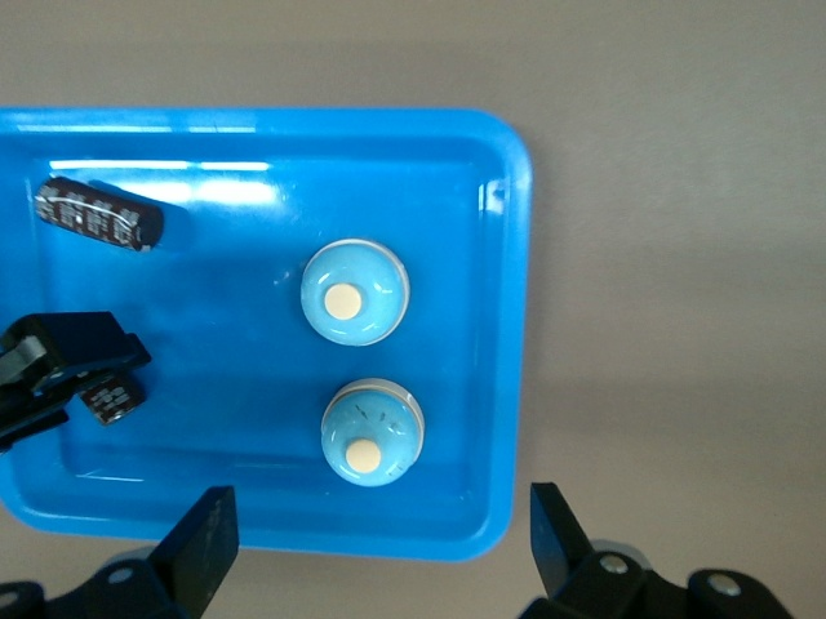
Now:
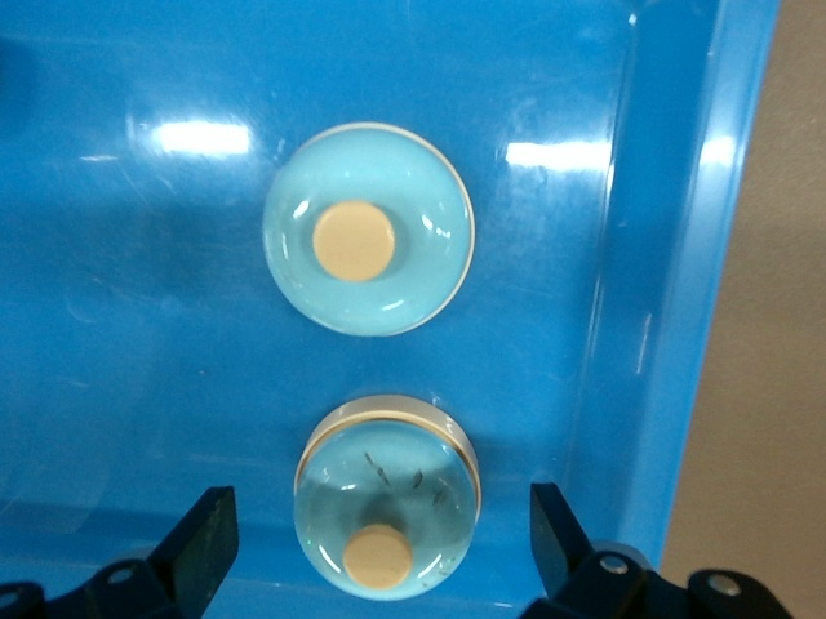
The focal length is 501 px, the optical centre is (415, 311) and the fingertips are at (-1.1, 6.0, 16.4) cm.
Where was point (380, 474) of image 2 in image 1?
[363, 415]
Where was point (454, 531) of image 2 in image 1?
[404, 443]
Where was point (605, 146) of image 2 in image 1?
[472, 238]
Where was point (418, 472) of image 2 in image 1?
[382, 413]
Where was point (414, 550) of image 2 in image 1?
[382, 452]
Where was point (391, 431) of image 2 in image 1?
[369, 395]
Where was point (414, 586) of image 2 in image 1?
[385, 475]
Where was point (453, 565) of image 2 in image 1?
[406, 464]
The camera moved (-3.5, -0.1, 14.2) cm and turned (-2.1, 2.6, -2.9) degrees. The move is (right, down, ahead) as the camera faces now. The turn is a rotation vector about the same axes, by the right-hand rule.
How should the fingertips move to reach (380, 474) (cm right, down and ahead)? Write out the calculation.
Match in image 1: (363, 415)
Lens distortion: small
With the camera's turn undone = (363, 415) rotated by (2.1, -2.6, 2.9) degrees = (336, 393)
Disparity in y = 393 - 474 = -81 px
Pixels from centre = 393 - 311 = 82 px
Depth = (focal length × move down - pixels from centre × move ahead) / disparity = (501 × (-0.1) - 82 × 14.2) / (-81) = (-50.1 - 1164.4) / (-81) = -1214.5 / (-81) = 15.0 cm
Right of the camera = (x - centre x) × depth / focal length = (380 - 415) × 15.0 / 501 = -1.0 cm
Down from the camera = (y - centre y) × depth / focal length = (474 - 311) × 15.0 / 501 = 4.9 cm
From the fingertips = (right, down, depth) - fingertips = (-1.0, 4.9, 15.0) - (-1.1, 6.0, 16.4) = (0.1, -1.1, -1.4) cm
If I closed now, would that point be between the fingertips? maybe
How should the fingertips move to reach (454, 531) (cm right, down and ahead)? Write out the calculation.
Match in image 1: (404, 443)
Lens distortion: small
With the camera's turn undone = (404, 443) rotated by (2.1, -2.6, 2.9) degrees = (375, 423)
Disparity in y = 423 - 531 = -108 px
Pixels from centre = 423 - 311 = 112 px
Depth = (focal length × move down - pixels from centre × move ahead) / disparity = (501 × (-0.1) - 112 × 14.2) / (-108) = (-50.1 - 1590.4) / (-108) = -1640.5 / (-108) = 15.2 cm
Right of the camera = (x - centre x) × depth / focal length = (454 - 415) × 15.2 / 501 = 1.2 cm
Down from the camera = (y - centre y) × depth / focal length = (531 - 311) × 15.2 / 501 = 6.7 cm
From the fingertips = (right, down, depth) - fingertips = (1.2, 6.7, 15.2) - (-1.1, 6.0, 16.4) = (2.3, 0.7, -1.2) cm
If I closed now, would that point be between the fingertips? maybe
